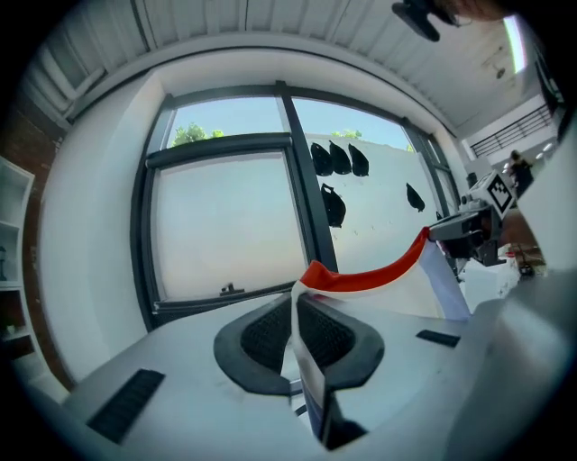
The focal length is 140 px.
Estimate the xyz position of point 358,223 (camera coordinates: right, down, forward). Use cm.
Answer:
(41.4, -3.4, 80.0)

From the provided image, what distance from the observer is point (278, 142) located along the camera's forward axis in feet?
2.23

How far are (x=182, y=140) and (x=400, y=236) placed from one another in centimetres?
168.1

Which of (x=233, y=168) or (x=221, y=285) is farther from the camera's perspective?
(x=233, y=168)

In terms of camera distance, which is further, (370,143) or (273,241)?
(370,143)

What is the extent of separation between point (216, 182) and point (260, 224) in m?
0.32

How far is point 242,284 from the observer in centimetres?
57.6

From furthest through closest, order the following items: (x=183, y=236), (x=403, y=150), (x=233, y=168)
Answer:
(x=403, y=150) → (x=233, y=168) → (x=183, y=236)

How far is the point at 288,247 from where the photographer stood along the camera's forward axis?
648 mm

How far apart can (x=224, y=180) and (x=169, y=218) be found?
342 millimetres

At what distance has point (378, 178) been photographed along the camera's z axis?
90.7 cm

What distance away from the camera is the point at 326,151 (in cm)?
81.1

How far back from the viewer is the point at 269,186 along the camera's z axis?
68.0cm

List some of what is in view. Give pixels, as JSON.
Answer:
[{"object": "window", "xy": [225, 225]}]

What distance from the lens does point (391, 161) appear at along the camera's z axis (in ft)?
3.27

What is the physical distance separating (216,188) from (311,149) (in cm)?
61.5

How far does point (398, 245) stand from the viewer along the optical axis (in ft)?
2.83

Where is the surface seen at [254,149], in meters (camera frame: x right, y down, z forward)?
(-0.208, -0.444, 0.682)
